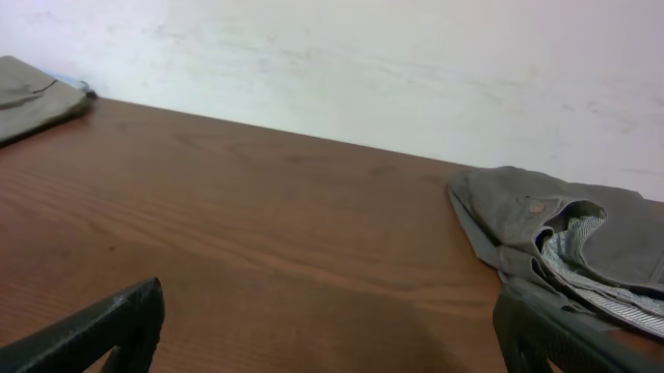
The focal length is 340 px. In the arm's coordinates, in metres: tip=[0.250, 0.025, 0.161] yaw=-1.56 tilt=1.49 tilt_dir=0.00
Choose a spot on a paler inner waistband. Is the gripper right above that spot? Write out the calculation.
Paler inner waistband: pixel (562, 250)
Where the gripper would land: below the image
Offset right in the image: about 0.258 m
Offset up in the image: about 0.210 m
Image right, in the arm's axes = (cos(yaw), sin(yaw)) = (cos(-1.56), sin(-1.56)) = (0.011, -1.000)
Image up, in the arm's axes = (-sin(yaw), cos(yaw)) = (1.000, 0.011)
Move = offset right * image right + offset up * image up = 0.258 * (0.011, -1.000) + 0.210 * (1.000, 0.011) = (0.213, -0.256) m
New position = tip + move = (0.250, 0.025) + (0.213, -0.256) = (0.463, -0.231) m
Length of the move = sqrt(0.213^2 + (-0.256)^2) = 0.333 m
Lined up (within 0.02 m)? 0.333 >= 0.02, so no
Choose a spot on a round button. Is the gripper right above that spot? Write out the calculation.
Round button: pixel (535, 207)
Where the gripper would land: below the image
Offset right in the image: about 0.222 m
Offset up in the image: about 0.228 m
Image right, in the arm's axes = (cos(yaw), sin(yaw)) = (cos(-1.56), sin(-1.56)) = (0.011, -1.000)
Image up, in the arm's axes = (-sin(yaw), cos(yaw)) = (1.000, 0.011)
Move = offset right * image right + offset up * image up = 0.222 * (0.011, -1.000) + 0.228 * (1.000, 0.011) = (0.230, -0.219) m
New position = tip + move = (0.250, 0.025) + (0.230, -0.219) = (0.480, -0.194) m
Length of the move = sqrt(0.230^2 + (-0.219)^2) = 0.318 m
Lined up (within 0.02 m)? 0.318 >= 0.02, so no
